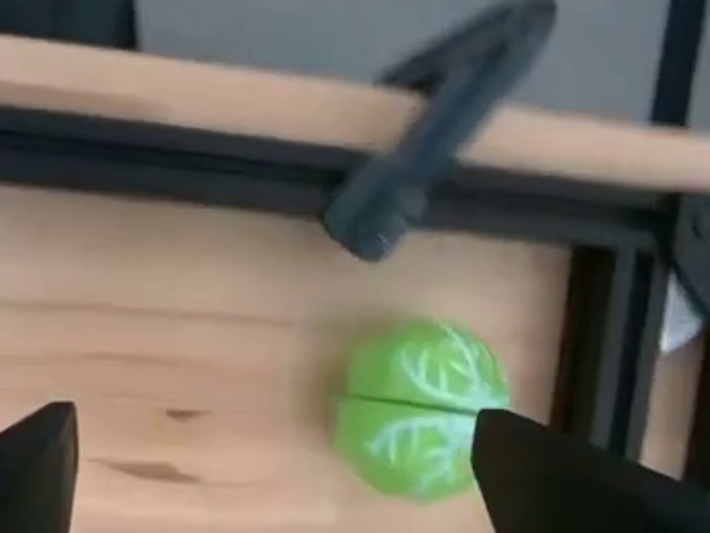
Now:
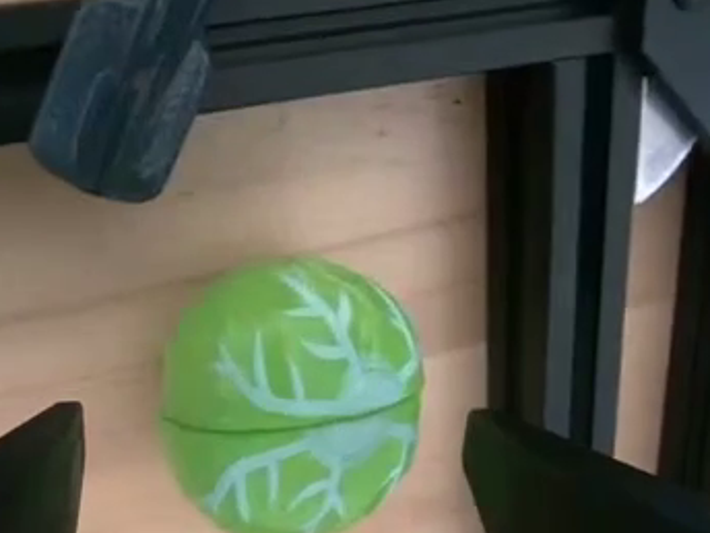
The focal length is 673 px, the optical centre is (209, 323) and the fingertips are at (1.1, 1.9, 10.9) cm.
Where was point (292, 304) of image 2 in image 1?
[447, 338]
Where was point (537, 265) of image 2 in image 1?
[591, 377]
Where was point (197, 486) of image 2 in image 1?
[363, 433]
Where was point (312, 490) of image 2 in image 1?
[438, 449]
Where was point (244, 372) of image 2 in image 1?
[412, 366]
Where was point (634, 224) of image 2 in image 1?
[660, 372]
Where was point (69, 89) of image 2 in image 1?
[357, 192]
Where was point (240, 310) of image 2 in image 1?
[416, 335]
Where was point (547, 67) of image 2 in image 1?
[613, 249]
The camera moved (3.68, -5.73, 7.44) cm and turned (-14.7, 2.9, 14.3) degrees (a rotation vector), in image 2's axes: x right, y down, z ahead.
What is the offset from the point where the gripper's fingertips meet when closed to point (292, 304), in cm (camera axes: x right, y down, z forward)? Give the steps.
In image 1: (447, 338)
Lens distortion: small
Without the rotation = (447, 338) rotated by (14.7, -2.9, -14.3) degrees = (392, 108)
Disparity in y = 108 − 304 = -196 px
Pixels from centre = 108 − 323 = -215 px
Depth = (focal length × move down − pixels from centre × move ahead) ÷ disparity = (673 × (-5.73) − (-215) × 7.44) ÷ (-196) = (-3856.29 − (-1599.6)) ÷ (-196) = -2256.69 ÷ (-196) = 11.5 cm
Right of the camera = (x − centre x) × depth ÷ focal length = (292 − 209) × 11.5 ÷ 673 = 1.4 cm
Down from the camera = (y − centre y) × depth ÷ focal length = (304 − 323) × 11.5 ÷ 673 = -0.3 cm
Offset = (right, down, depth) − fingertips = (1.4, -0.3, 11.5) − (1.1, 1.9, 10.9) = (0.3, -2.2, 0.6) cm
Between the fingers? no
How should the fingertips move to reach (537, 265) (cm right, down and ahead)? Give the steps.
In image 1: (591, 377)
Lens distortion: small
Without the rotation = (591, 377) rotated by (14.7, -2.9, -14.3) degrees = (538, 112)
Disparity in y = 112 − 265 = -153 px
Pixels from centre = 112 − 323 = -211 px
Depth = (focal length × move down − pixels from centre × move ahead) ÷ disparity = (673 × (-5.73) − (-211) × 7.44) ÷ (-153) = (-3856.29 − (-1569.84)) ÷ (-153) = -2286.45 ÷ (-153) = 14.9 cm
Right of the camera = (x − centre x) × depth ÷ focal length = (537 − 209) × 14.9 ÷ 673 = 7.3 cm
Down from the camera = (y − centre y) × depth ÷ focal length = (265 − 323) × 14.9 ÷ 673 = -1.3 cm
Offset = (right, down, depth) − fingertips = (7.3, -1.3, 14.9) − (1.1, 1.9, 10.9) = (6.2, -3.2, 4.0) cm
Between the fingers? no
